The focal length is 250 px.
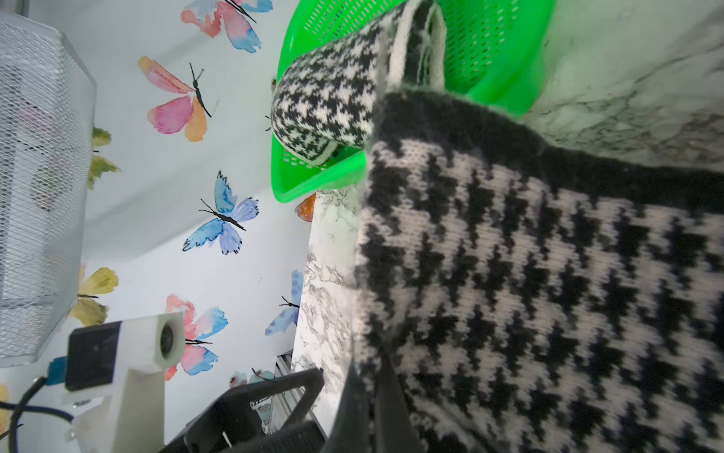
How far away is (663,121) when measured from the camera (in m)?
0.144

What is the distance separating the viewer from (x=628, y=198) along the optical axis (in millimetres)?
107

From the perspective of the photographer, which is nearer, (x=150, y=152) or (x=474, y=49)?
(x=474, y=49)

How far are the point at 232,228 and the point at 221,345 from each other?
21.3 cm

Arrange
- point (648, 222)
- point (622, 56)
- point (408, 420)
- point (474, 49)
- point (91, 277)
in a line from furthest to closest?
1. point (91, 277)
2. point (474, 49)
3. point (622, 56)
4. point (648, 222)
5. point (408, 420)

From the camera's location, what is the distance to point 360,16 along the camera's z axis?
347 millimetres

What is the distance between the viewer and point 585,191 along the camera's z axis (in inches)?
4.23

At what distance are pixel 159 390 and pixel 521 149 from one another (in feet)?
0.711

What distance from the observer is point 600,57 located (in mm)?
169

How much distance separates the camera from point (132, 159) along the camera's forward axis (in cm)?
37.7

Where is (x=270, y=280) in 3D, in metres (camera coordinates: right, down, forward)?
(-0.193, 0.108, 0.526)

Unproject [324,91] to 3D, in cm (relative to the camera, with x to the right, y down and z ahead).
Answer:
(-4.1, -12.9, 26.2)

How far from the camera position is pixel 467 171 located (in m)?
0.086

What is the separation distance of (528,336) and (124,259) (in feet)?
1.710

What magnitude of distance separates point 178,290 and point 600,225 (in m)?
0.543

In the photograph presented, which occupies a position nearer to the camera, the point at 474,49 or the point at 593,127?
the point at 593,127

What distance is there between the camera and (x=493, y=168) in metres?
0.090

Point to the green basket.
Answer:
[321, 184]
